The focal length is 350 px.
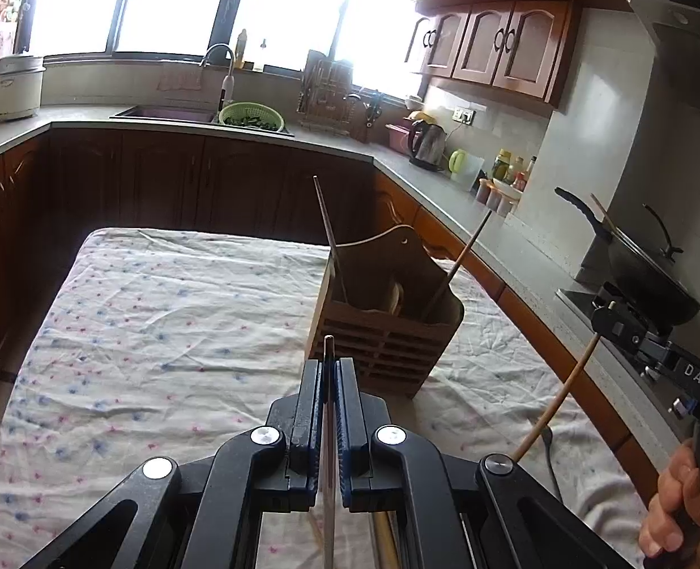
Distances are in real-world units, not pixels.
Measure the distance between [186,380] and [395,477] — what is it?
32.7 cm

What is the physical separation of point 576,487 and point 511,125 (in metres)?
1.529

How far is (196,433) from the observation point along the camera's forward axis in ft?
0.939

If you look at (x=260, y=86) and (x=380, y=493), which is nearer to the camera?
(x=380, y=493)

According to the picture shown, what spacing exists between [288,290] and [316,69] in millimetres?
1476

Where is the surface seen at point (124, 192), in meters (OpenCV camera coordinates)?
(-0.932, -0.386, 1.204)

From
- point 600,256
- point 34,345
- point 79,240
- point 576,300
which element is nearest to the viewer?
point 34,345

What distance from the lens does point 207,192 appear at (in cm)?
133.2

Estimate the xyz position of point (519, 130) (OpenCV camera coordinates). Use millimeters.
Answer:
(780, -687, 1342)

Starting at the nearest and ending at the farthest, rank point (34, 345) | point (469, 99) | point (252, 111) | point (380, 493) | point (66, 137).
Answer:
point (380, 493) → point (34, 345) → point (66, 137) → point (252, 111) → point (469, 99)

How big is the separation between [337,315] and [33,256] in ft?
4.735

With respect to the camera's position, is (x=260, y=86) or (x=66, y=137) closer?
(x=66, y=137)

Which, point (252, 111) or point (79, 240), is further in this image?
point (252, 111)

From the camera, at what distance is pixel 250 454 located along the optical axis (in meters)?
0.066

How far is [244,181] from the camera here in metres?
1.357

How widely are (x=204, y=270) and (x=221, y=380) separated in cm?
21.5

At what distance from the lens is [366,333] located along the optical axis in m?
0.355

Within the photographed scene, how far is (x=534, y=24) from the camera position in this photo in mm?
879

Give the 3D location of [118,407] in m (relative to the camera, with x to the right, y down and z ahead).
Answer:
(-0.222, 0.122, 0.269)

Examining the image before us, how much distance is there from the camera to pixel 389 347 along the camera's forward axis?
0.369 meters

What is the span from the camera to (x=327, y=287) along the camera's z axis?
333 mm

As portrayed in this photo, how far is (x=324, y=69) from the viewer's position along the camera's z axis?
1.532 meters

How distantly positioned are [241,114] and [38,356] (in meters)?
1.546
